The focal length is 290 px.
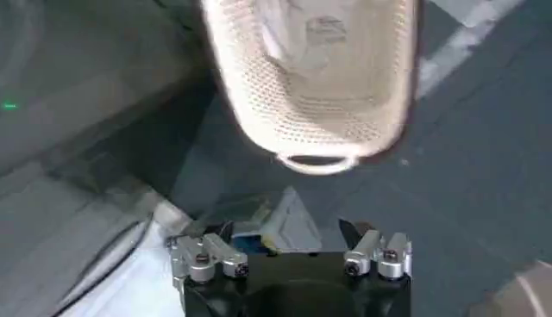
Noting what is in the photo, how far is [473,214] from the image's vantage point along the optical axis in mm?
570

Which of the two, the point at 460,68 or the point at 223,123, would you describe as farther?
the point at 223,123

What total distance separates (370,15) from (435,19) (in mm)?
93

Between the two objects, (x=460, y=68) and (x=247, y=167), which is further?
(x=247, y=167)

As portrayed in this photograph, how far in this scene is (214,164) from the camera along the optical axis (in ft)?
2.42

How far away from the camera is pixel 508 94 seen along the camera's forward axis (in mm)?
433

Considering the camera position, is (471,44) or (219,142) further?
(219,142)

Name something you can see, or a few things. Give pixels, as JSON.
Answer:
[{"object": "basket", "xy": [316, 81]}]

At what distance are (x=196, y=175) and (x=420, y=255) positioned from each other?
1.975 feet

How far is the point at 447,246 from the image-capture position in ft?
2.08

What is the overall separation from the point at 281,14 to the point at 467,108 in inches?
13.50

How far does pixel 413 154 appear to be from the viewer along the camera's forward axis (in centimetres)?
53.7

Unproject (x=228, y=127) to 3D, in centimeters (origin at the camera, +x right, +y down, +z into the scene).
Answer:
(-10.6, -7.1, 65.6)

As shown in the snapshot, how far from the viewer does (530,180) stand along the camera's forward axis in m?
0.49

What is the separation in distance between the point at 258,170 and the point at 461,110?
0.43 meters

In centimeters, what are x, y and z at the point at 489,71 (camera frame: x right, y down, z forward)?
(32.4, -13.2, 42.5)

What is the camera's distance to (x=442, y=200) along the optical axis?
1.871 ft

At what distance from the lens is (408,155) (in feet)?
1.77
